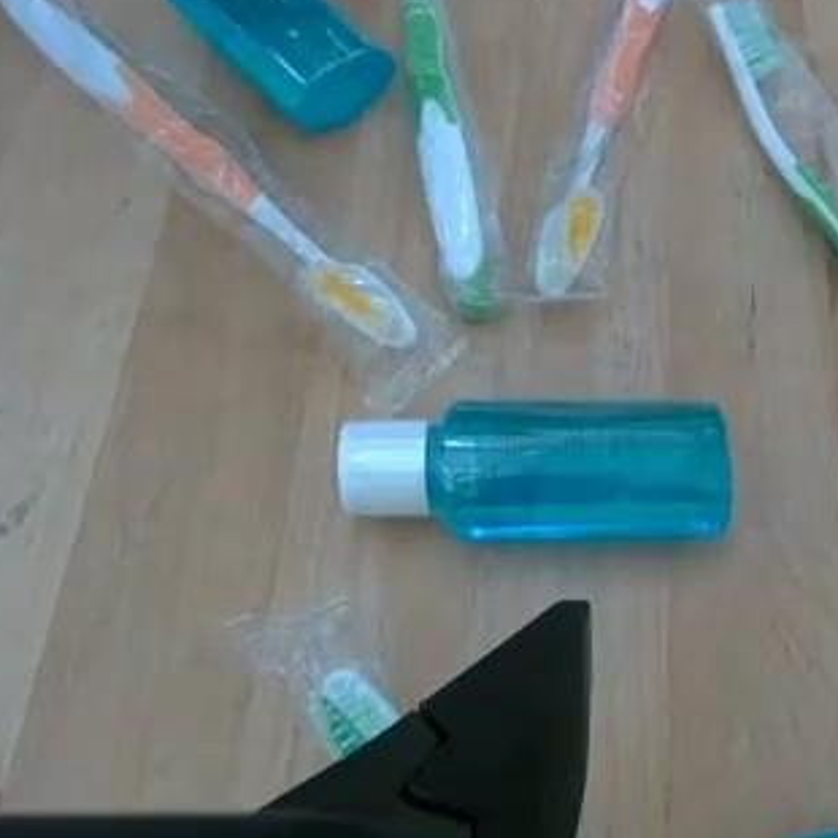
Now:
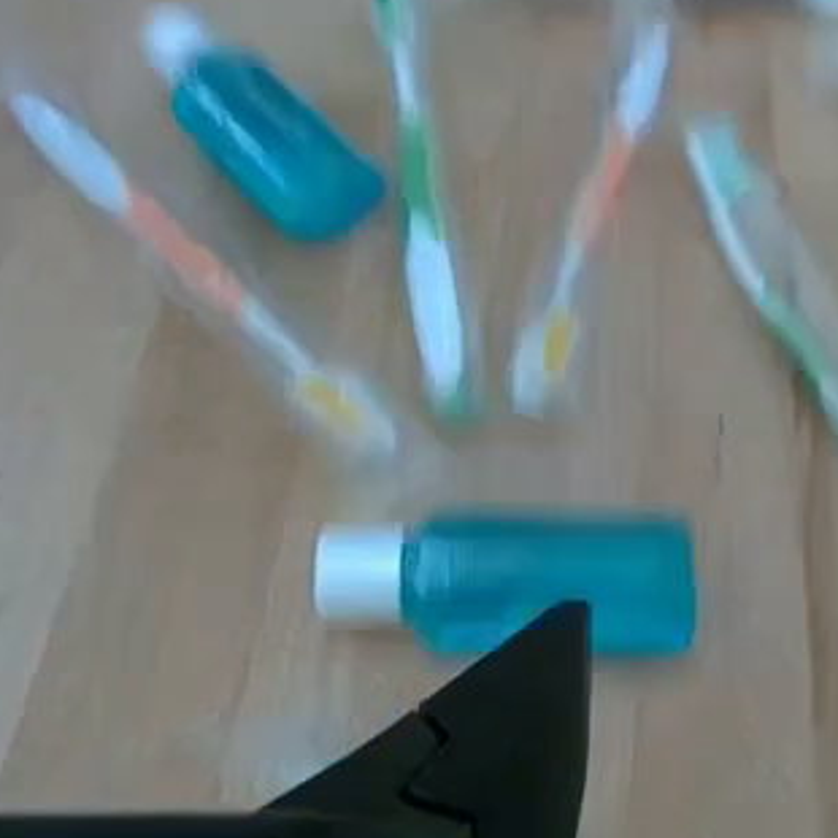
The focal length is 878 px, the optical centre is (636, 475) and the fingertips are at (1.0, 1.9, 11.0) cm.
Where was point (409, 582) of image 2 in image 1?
[435, 476]
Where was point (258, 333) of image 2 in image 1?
[267, 225]
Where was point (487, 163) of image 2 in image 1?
[500, 41]
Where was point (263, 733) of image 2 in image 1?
[293, 637]
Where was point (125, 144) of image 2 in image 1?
[120, 32]
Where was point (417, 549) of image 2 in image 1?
[442, 442]
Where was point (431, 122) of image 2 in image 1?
[440, 0]
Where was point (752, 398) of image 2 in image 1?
[784, 278]
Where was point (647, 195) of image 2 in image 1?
[670, 71]
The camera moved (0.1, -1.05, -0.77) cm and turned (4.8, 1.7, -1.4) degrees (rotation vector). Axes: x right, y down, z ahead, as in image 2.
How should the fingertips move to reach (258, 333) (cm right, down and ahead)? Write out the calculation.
Match in image 1: (267, 225)
Lens distortion: small
With the camera's turn undone = (267, 225) rotated by (-4.8, -1.7, 1.4) degrees = (249, 291)
Shift in y = 291 - 333 = -42 px
Pixels from centre = 291 - 475 = -184 px
Depth = (focal length * move down - pixels from centre * move ahead) / shift = (878 * (-1.05) - (-184) * (-0.77)) / (-42) = (-921.9 - 141.68) / (-42) = -1063.58 / (-42) = 25.3 cm
Right of the camera = (x - centre x) * depth / focal length = (258 - 636) * 25.3 / 878 = -10.9 cm
Down from the camera = (y - centre y) * depth / focal length = (333 - 475) * 25.3 / 878 = -4.1 cm
Offset = (right, down, depth) - fingertips = (-10.9, -4.1, 25.3) - (1.0, 1.9, 11.0) = (-11.9, -6.0, 14.3) cm
Between the fingers? no
